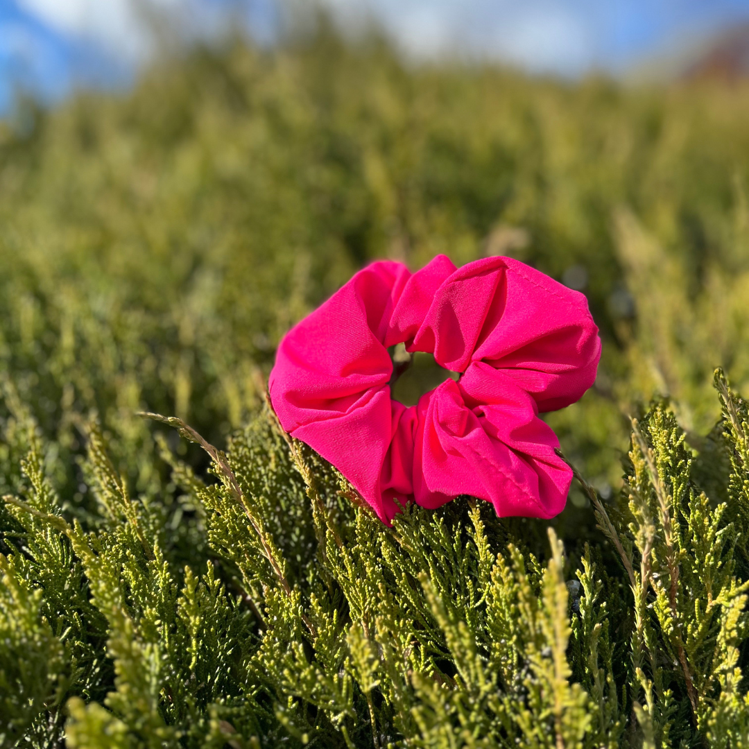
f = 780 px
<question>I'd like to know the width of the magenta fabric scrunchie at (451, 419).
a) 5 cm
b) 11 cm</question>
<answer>b</answer>
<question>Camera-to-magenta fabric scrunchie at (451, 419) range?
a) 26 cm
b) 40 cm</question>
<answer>a</answer>
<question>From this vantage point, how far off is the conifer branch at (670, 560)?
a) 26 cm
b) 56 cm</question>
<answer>a</answer>
